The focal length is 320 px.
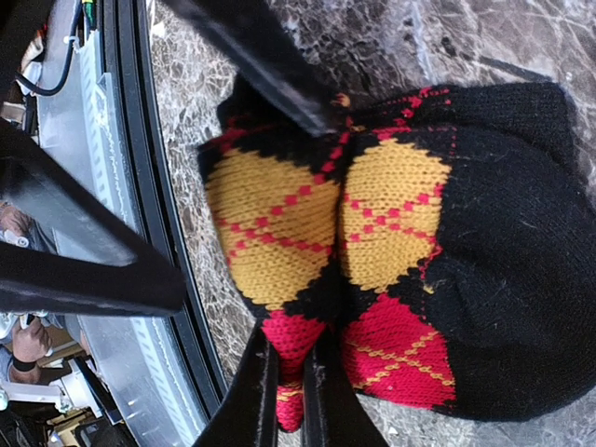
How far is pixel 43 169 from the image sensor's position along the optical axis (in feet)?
0.212

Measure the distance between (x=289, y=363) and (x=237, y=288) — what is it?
0.84 inches

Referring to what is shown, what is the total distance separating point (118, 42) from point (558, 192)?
239 millimetres

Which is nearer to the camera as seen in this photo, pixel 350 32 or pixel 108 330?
pixel 350 32

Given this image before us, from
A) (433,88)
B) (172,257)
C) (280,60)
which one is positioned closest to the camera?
(280,60)

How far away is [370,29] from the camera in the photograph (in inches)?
2.78

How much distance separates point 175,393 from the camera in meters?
0.217

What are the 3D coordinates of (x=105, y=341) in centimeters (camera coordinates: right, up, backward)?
(-24.3, -15.5, -35.8)

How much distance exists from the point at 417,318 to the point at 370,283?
15 mm

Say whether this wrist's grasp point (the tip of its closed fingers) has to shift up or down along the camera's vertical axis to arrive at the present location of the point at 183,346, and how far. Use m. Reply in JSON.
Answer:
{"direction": "down", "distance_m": 0.049}

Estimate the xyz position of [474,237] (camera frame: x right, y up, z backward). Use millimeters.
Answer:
(40, -3, -61)

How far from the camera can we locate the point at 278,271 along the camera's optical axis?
0.066 meters

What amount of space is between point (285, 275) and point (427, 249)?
0.032 meters

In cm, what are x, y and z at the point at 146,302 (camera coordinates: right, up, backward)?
(-3.0, -1.7, -6.2)

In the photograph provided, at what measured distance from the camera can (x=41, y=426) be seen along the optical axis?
169.5 cm

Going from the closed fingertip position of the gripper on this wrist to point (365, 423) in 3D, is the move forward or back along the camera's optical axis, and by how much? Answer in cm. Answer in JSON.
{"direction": "back", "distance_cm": 3.8}

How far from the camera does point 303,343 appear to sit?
69mm

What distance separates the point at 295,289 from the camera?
0.067 metres

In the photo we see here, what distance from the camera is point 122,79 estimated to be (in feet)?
0.564

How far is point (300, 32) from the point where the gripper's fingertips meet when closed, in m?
0.088

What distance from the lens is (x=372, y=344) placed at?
0.077 meters

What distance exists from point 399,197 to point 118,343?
1.125 feet

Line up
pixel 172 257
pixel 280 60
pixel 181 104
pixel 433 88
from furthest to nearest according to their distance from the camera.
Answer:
pixel 172 257, pixel 181 104, pixel 433 88, pixel 280 60

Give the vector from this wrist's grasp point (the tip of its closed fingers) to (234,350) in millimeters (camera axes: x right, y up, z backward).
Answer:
(-28, -32, -66)

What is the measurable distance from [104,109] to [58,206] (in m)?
0.159

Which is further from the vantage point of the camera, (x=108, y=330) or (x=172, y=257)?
(x=108, y=330)

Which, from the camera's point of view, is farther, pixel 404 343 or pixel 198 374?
pixel 198 374
